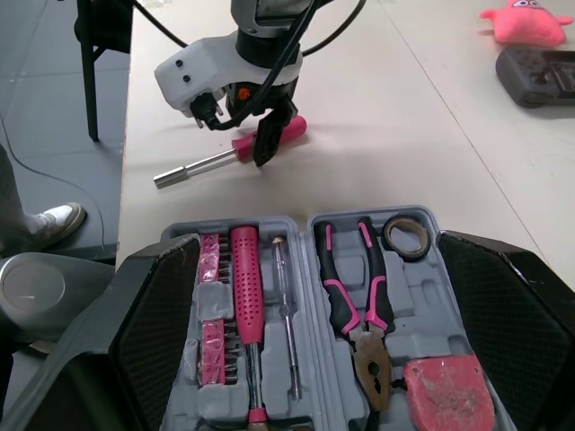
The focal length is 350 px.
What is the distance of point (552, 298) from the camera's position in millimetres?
63

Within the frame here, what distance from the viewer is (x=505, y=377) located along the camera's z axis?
7.2cm

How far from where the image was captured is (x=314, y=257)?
0.988ft

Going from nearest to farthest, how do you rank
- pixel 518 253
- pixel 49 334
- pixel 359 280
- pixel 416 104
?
pixel 518 253
pixel 359 280
pixel 49 334
pixel 416 104

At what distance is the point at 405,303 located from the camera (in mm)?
284

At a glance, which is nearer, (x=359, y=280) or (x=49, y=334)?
(x=359, y=280)

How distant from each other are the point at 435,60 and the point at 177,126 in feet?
1.189

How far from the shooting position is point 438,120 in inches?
16.63

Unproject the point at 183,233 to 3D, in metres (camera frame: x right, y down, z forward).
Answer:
(-0.094, 0.016, 0.314)

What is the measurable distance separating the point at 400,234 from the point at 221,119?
22.5cm

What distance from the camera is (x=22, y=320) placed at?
343mm

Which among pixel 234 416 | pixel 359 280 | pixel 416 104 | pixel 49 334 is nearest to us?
pixel 234 416

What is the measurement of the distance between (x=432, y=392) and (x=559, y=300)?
0.215m

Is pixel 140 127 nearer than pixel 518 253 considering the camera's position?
No

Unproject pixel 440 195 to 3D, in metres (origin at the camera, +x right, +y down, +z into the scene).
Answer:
(0.156, -0.021, 0.359)

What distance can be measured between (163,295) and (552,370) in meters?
0.073

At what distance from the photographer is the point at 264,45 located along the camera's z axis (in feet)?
0.868

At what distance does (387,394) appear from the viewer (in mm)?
244

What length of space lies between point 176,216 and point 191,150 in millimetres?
85

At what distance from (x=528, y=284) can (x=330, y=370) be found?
210 millimetres

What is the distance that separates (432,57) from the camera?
49.2 centimetres

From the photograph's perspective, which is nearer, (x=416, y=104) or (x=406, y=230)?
(x=406, y=230)

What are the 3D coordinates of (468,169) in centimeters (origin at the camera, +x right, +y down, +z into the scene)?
(19.6, -5.0, 38.1)
